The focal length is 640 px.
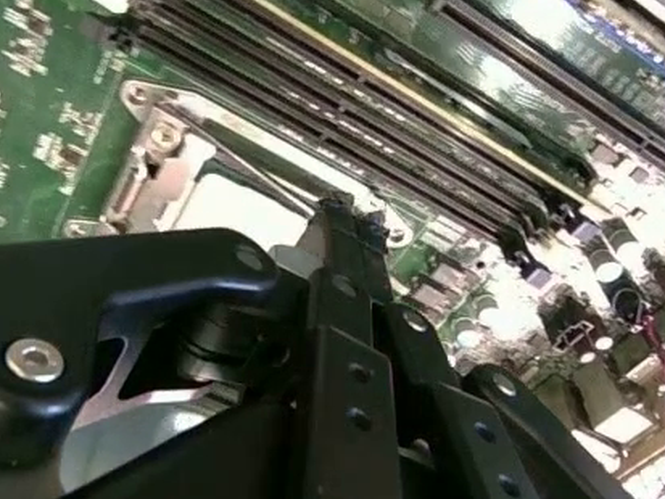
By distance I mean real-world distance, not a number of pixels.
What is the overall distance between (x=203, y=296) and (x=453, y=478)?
0.05 m

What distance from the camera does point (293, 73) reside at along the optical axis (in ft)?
0.60

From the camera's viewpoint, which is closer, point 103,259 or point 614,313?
point 103,259

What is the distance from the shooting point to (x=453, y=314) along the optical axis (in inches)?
9.33

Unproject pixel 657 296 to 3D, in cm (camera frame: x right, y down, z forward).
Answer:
(11.4, 1.7, 23.1)

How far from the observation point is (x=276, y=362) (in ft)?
0.36

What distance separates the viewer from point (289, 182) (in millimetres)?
202

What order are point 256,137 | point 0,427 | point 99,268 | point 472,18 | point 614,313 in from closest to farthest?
point 0,427 → point 99,268 → point 472,18 → point 256,137 → point 614,313

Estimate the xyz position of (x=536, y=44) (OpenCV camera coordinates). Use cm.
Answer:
(5.5, -5.6, 18.1)

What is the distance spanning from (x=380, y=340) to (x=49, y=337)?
0.06 meters

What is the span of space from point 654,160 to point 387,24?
87 millimetres

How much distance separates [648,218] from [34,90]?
0.20 m

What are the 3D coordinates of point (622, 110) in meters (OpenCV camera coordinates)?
(0.080, -0.038, 0.185)

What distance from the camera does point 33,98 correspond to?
7.47 inches

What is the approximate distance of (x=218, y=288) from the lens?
0.10m

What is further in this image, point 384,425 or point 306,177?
point 306,177

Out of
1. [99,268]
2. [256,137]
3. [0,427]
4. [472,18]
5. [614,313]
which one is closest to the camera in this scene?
[0,427]

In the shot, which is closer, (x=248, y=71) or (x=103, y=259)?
(x=103, y=259)

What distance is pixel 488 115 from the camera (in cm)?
19.0

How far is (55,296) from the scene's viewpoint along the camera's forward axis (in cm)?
8.1

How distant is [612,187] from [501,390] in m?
0.12

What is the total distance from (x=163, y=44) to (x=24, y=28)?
4.1 centimetres

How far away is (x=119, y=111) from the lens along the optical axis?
0.630 ft
